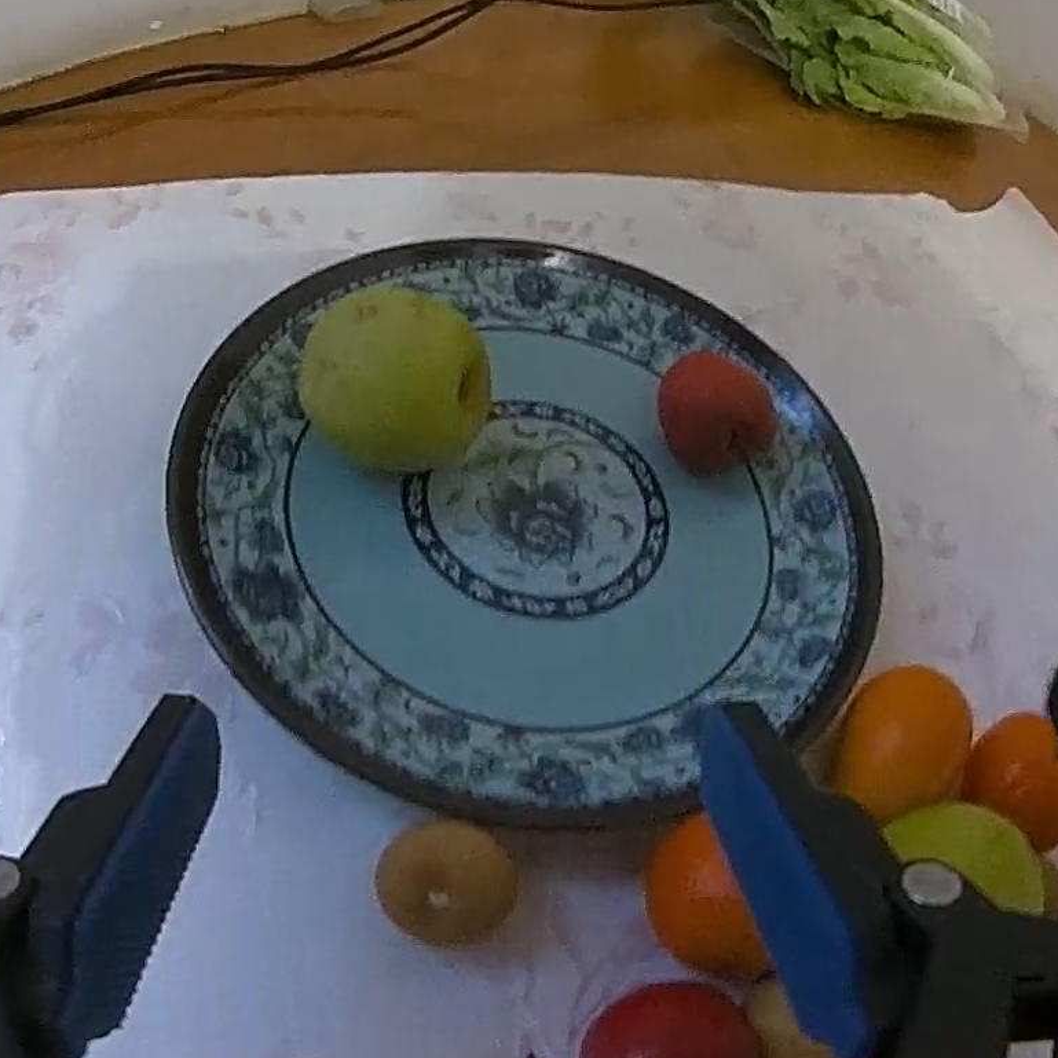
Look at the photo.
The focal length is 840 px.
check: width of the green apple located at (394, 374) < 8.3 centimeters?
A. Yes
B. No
A. Yes
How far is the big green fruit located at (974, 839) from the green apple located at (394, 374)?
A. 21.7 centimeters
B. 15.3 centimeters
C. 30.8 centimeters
B. 15.3 centimeters
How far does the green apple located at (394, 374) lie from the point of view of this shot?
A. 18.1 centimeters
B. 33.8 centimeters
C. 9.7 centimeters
A. 18.1 centimeters
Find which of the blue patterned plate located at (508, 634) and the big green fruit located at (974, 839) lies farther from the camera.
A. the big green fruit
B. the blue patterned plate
B. the blue patterned plate
